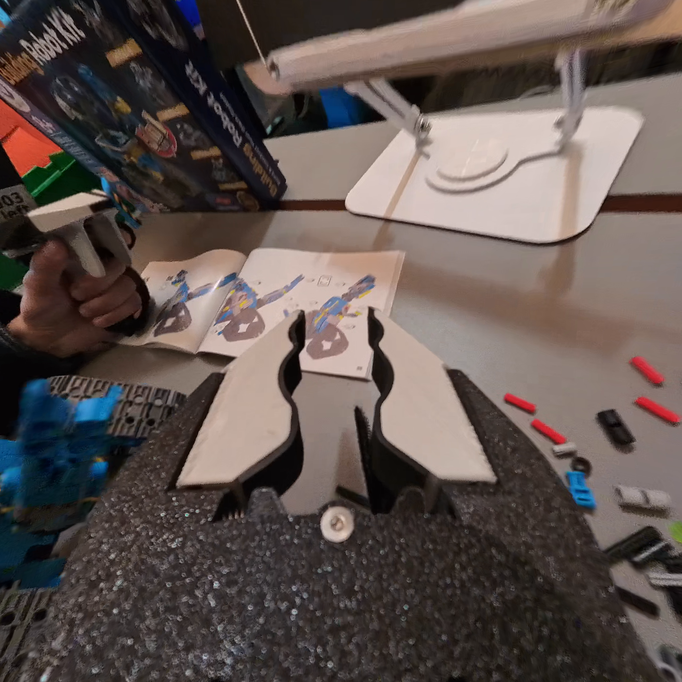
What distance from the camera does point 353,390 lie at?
0.208m

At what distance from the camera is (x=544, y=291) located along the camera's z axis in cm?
19.6

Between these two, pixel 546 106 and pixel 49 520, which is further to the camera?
pixel 546 106

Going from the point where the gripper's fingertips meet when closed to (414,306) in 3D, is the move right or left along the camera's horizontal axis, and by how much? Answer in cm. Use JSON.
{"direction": "right", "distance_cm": 5.9}

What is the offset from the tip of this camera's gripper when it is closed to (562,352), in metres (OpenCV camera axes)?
(0.135, 0.022, 0.021)

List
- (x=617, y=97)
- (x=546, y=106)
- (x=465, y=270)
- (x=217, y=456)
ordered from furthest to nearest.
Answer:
1. (x=546, y=106)
2. (x=617, y=97)
3. (x=465, y=270)
4. (x=217, y=456)

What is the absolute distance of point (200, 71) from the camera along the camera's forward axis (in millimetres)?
267

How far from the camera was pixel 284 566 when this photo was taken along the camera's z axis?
4.6 cm

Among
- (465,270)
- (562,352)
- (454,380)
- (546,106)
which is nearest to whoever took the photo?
(454,380)

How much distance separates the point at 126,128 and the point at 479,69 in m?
2.258

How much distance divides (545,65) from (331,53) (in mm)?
2070

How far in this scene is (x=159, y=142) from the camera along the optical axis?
32.9cm

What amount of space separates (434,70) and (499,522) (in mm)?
215

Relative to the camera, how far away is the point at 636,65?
1147mm

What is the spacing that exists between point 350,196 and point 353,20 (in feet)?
0.517

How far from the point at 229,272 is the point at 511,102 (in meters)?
0.363

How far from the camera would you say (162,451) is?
0.069m

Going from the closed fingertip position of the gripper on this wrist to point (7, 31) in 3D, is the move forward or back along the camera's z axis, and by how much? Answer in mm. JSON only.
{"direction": "forward", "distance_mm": 113}

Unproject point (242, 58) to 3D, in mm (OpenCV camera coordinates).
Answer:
(-82, -234, 237)

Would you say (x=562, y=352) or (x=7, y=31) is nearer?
(x=562, y=352)

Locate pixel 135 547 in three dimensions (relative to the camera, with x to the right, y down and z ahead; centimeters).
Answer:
(-3.7, 3.8, 5.2)

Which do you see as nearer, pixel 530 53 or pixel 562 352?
pixel 530 53

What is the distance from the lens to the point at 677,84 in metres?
0.247

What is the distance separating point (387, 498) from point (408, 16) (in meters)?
0.263

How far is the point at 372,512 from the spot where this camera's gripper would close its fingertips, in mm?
115

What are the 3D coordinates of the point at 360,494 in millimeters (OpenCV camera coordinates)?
(11, 91, 169)

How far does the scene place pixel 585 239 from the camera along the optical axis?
205 mm
